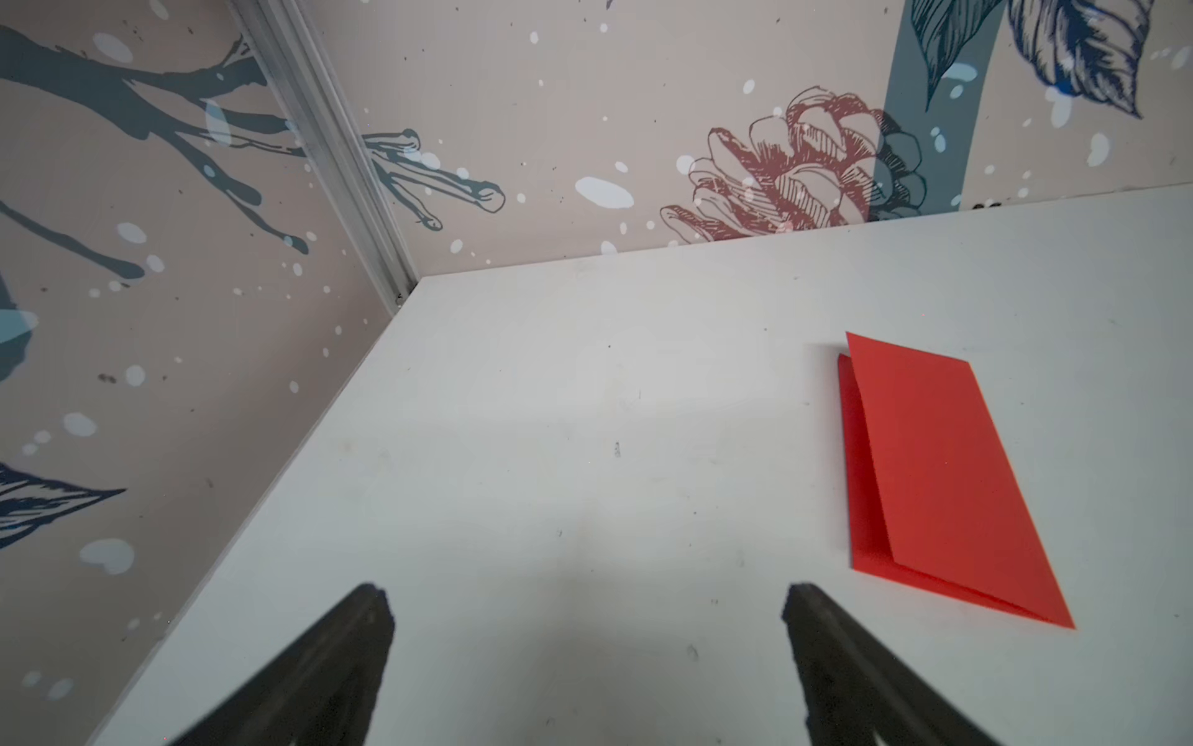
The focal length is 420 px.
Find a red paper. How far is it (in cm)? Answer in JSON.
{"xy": [942, 529], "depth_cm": 18.3}
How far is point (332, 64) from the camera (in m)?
0.413
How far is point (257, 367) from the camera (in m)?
0.357
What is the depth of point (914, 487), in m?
0.196
